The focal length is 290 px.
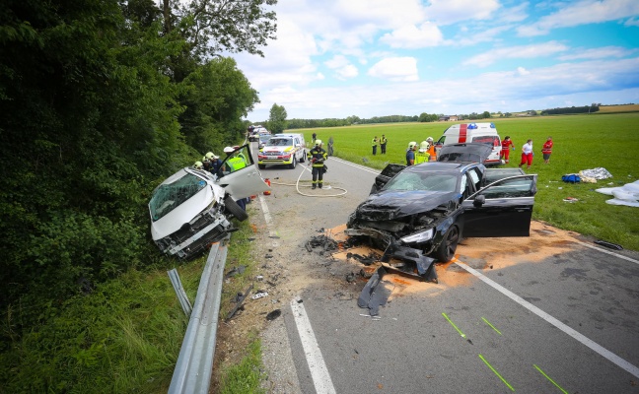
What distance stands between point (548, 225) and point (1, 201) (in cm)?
996

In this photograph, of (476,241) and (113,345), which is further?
(476,241)

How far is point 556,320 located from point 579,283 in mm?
1281

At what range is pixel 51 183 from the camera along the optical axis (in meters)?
4.56

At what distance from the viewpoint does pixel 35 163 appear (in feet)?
14.7

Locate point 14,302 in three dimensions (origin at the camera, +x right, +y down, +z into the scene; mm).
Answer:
(-4027, 1399, 3857)

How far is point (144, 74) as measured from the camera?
592cm

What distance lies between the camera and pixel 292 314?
149 inches

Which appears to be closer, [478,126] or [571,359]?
[571,359]

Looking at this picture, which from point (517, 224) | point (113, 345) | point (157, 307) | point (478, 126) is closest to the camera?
point (113, 345)

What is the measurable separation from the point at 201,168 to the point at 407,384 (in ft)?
24.8

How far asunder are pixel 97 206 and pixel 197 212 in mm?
1682

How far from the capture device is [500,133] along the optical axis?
172ft

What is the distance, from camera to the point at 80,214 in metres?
4.64

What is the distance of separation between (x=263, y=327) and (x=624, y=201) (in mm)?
10839

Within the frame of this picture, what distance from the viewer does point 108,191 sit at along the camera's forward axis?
17.3ft

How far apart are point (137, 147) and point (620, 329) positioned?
369 inches

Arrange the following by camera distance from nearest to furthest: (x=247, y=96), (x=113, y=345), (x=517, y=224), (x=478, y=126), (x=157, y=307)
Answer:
1. (x=113, y=345)
2. (x=157, y=307)
3. (x=517, y=224)
4. (x=478, y=126)
5. (x=247, y=96)

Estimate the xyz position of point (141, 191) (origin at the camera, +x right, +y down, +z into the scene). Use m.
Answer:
(-3.90, -0.12, 6.40)

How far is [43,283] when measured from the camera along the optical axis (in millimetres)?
4016

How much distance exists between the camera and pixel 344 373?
2.83 metres

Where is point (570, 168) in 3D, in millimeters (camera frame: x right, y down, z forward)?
(13052, -1462, 15203)

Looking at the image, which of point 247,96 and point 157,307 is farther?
point 247,96
